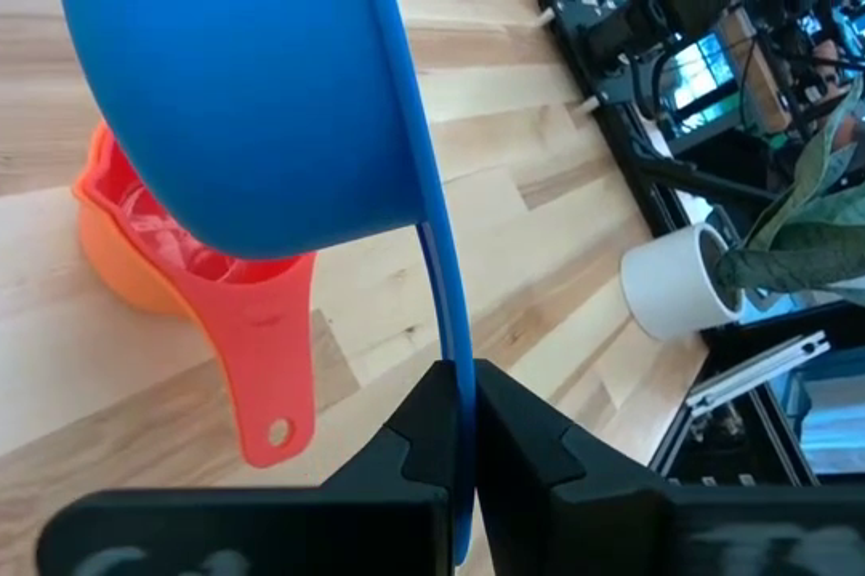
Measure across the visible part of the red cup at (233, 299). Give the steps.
Real span ~ 11.6 cm
Endpoints: (96, 126), (314, 401)
Span in pixels = sqrt((314 - 96)**2 + (401 - 126)**2) = 351 px
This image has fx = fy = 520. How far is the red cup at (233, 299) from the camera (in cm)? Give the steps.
Depth = focal length * real span / span in pixels = 520 * 11.6 / 351 = 17.2 cm
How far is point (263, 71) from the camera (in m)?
0.076
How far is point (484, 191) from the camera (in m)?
0.416
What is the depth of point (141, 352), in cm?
20.9
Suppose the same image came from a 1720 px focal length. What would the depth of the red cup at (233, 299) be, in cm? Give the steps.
Depth = focal length * real span / span in pixels = 1720 * 11.6 / 351 = 56.8 cm
